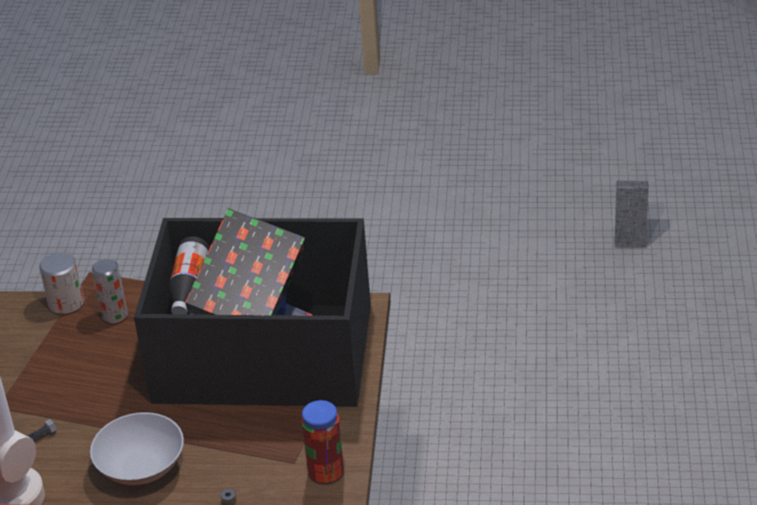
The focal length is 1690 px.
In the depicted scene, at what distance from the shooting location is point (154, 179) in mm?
5092

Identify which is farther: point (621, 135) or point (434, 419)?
point (621, 135)

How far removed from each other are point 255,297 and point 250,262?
0.071m

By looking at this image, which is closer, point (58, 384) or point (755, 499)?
point (58, 384)

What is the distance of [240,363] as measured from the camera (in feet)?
10.380

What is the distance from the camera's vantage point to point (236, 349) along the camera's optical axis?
10.312ft

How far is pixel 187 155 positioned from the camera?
16.997 feet

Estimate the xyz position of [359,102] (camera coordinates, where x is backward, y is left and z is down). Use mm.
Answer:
(-5350, 61, -476)

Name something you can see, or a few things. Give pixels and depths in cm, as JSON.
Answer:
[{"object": "bolt", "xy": [43, 430], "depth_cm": 318.9}]

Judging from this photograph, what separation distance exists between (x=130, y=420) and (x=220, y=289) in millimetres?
296

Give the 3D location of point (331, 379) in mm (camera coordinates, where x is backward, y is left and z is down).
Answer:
(-3171, 88, 239)

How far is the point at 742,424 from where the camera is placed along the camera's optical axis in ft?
13.612

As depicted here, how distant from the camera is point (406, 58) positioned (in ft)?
18.146

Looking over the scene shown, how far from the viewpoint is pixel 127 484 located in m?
3.090

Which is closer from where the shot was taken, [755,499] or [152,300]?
[152,300]

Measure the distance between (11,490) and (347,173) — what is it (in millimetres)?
2218

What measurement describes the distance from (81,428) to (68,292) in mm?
345

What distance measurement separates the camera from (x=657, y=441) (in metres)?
4.121
